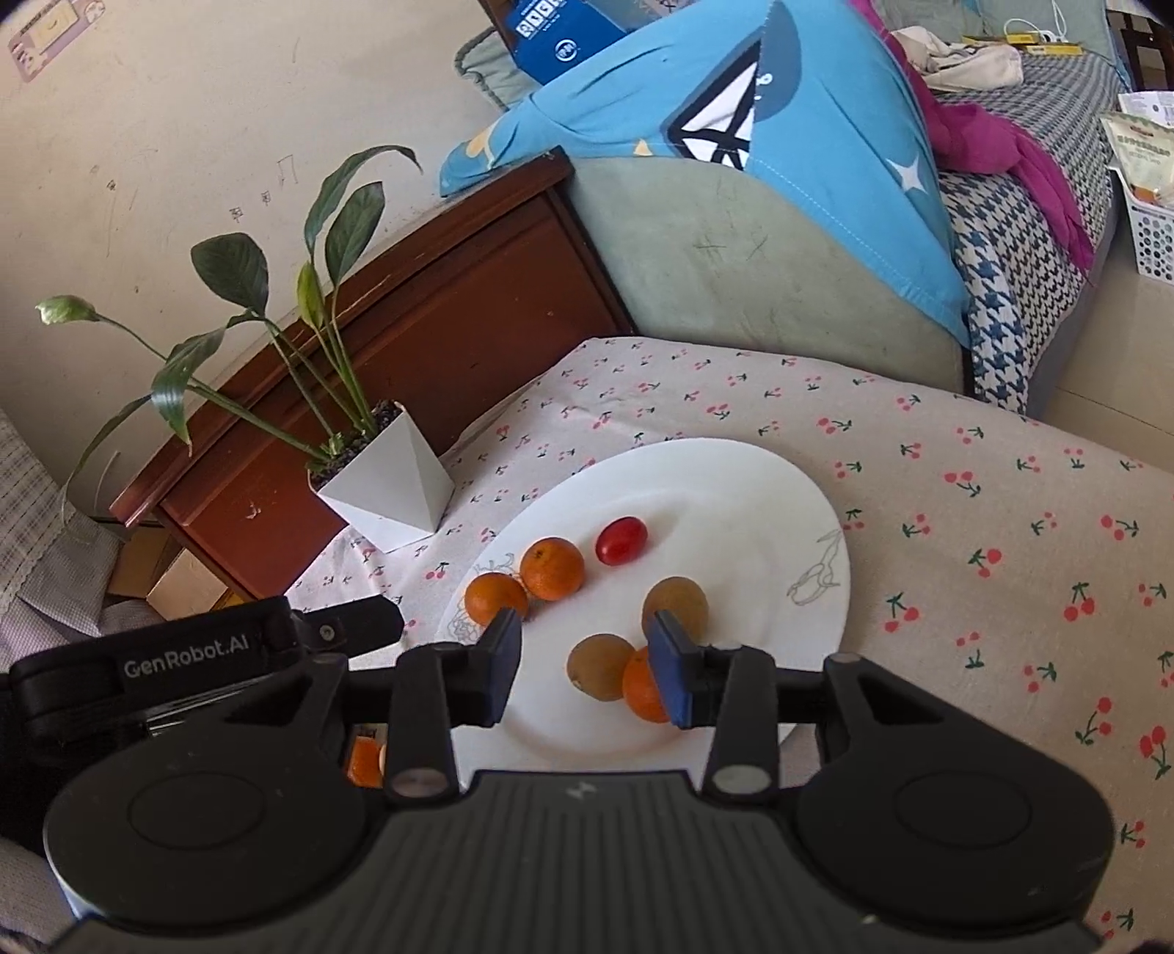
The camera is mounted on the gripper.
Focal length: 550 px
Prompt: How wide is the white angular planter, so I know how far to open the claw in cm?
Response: 8.2

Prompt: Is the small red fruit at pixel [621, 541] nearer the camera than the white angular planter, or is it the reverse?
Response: small red fruit

